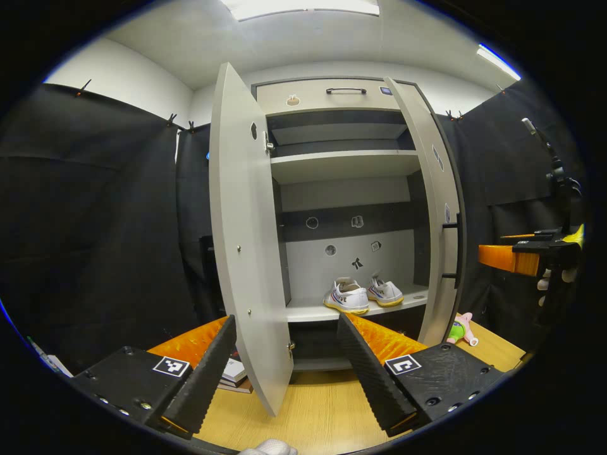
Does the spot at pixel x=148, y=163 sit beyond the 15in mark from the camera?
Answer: yes
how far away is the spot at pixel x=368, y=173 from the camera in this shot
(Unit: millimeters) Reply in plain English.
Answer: The spot at pixel x=368, y=173 sits 625mm from the camera.
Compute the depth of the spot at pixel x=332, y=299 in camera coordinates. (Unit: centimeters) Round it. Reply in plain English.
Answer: The spot at pixel x=332, y=299 lies at roughly 50cm from the camera.
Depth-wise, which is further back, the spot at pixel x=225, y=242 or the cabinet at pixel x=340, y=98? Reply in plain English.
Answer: Of the spot at pixel x=225, y=242 and the cabinet at pixel x=340, y=98, the more remote from the camera is the cabinet at pixel x=340, y=98.
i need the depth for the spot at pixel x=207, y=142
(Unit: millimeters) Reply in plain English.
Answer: Along the camera's viewing axis, the spot at pixel x=207, y=142 is 909mm out.
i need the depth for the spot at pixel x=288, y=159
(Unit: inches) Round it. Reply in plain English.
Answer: In camera coordinates, the spot at pixel x=288, y=159 has a depth of 18in.
